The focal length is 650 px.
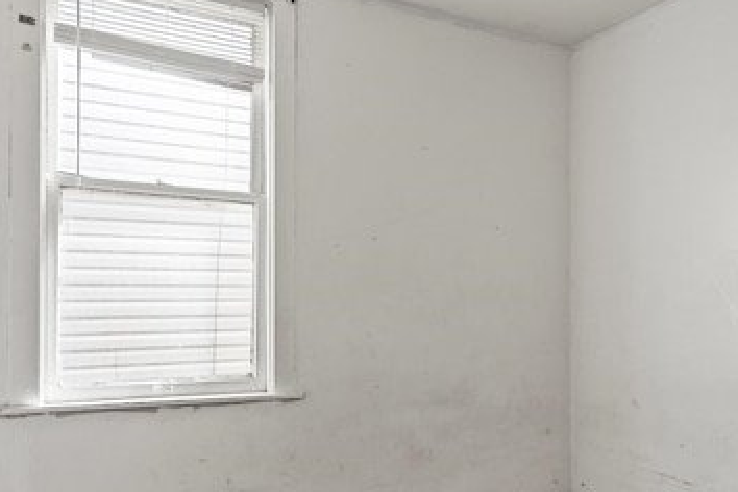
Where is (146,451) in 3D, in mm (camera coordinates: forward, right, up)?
(2454, -851, -790)

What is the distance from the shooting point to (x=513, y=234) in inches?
134

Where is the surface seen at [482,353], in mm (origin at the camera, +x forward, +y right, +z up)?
(3236, 564, -540)

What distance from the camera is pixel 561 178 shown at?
11.7 feet

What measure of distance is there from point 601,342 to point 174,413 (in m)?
2.11

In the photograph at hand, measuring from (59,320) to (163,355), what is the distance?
0.40 m

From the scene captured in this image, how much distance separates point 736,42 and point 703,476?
1.83 metres

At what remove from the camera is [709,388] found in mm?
2782

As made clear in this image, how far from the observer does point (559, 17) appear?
10.8 feet

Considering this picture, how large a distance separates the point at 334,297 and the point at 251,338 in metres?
0.41

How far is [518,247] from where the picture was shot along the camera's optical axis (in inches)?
134

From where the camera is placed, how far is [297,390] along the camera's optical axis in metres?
2.76

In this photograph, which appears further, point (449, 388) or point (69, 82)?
point (449, 388)

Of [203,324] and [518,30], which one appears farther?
[518,30]

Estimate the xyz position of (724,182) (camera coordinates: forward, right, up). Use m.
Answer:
(2.81, 1.50, 0.26)

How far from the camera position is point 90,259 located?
2.47 meters

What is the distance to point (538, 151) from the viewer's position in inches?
138

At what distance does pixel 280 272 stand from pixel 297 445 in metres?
0.74

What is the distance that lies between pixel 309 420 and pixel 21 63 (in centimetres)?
176

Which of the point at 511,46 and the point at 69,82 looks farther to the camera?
the point at 511,46

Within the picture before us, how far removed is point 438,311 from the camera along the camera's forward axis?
10.3 feet
